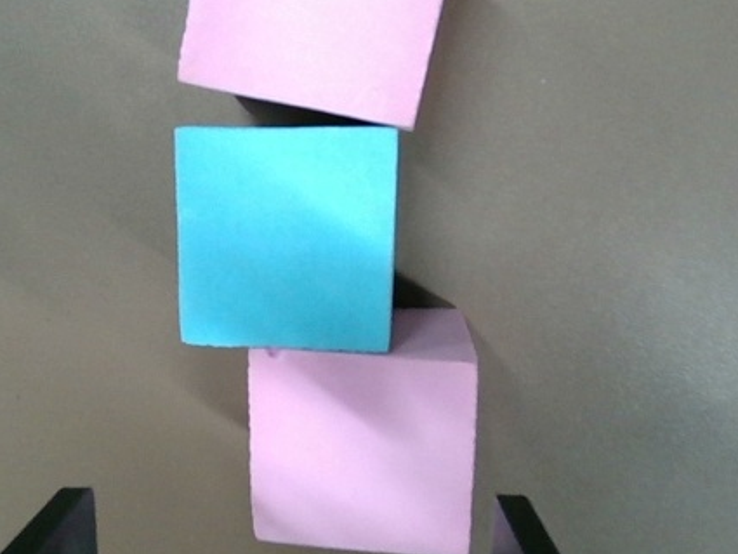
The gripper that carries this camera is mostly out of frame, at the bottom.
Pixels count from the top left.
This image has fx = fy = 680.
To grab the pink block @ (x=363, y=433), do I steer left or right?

right

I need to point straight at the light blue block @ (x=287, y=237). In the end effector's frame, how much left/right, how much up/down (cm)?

left: 0.3 cm / up: 7.0 cm

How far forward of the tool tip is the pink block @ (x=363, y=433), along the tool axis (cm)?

approx. 2.6 cm

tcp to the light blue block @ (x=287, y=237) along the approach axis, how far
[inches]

approx. 0.9 in

